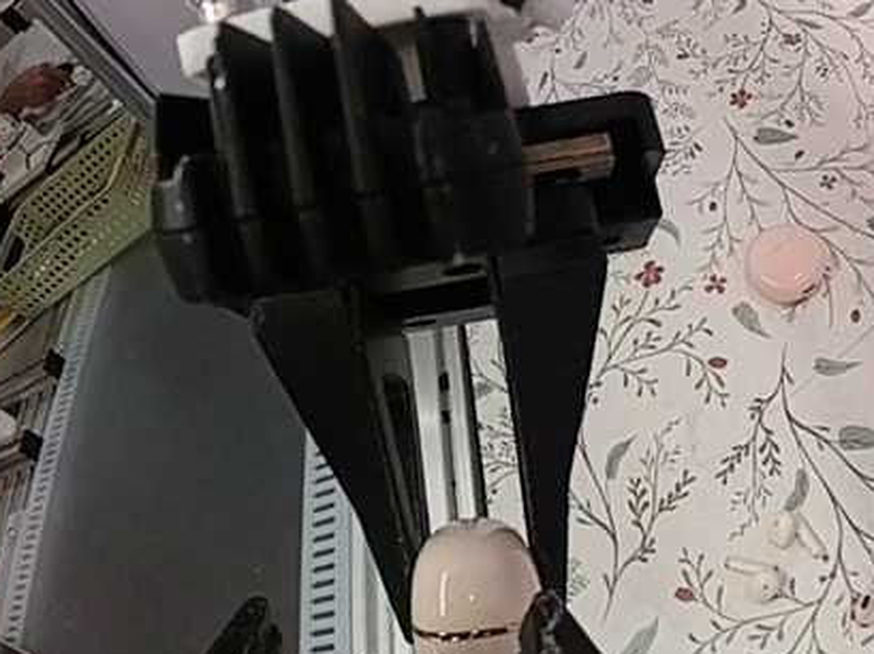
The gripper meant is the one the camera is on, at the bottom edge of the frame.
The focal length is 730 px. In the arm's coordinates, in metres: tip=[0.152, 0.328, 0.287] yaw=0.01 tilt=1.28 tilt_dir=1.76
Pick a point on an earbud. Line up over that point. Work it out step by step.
Earbud: pixel (791, 528)
Going straight down, the gripper lands at: (442, 645)
Gap right in the image ≈ 0.061 m
Gap up in the image ≈ 0.086 m
Image right, in the arm's axes = (cos(yaw), sin(yaw)) = (cos(0.01), sin(0.01)) = (1.000, 0.010)
Image up, in the arm's axes = (-sin(yaw), cos(yaw)) = (-0.010, 1.000)
Move = gap right × image right + gap up × image up = 0.061 × (1.000, 0.010) + 0.086 × (-0.010, 1.000) = (0.060, 0.087) m
Goal = tip + move = (0.152, 0.328) + (0.060, 0.087) = (0.212, 0.415) m
Length of the move = √(0.060² + 0.087²) = 0.106 m
Lined up before the move (within 0.02 m)? 0.106 ≥ 0.02, so no
